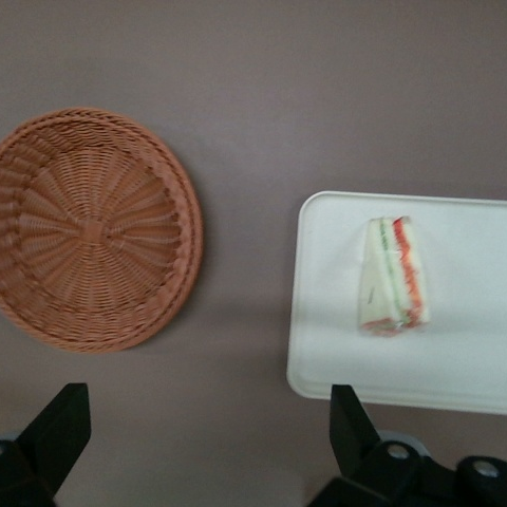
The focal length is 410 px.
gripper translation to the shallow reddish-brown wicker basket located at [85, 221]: Left 190 millimeters; up 39 millimeters; forward 377 millimeters.
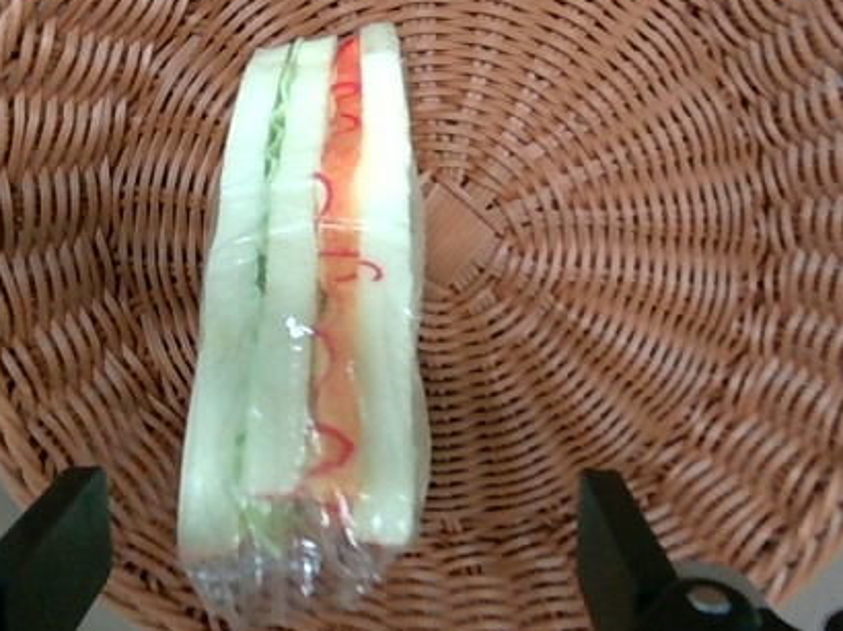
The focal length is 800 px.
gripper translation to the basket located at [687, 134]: Right 103 millimeters; up 65 millimeters; forward 106 millimeters.
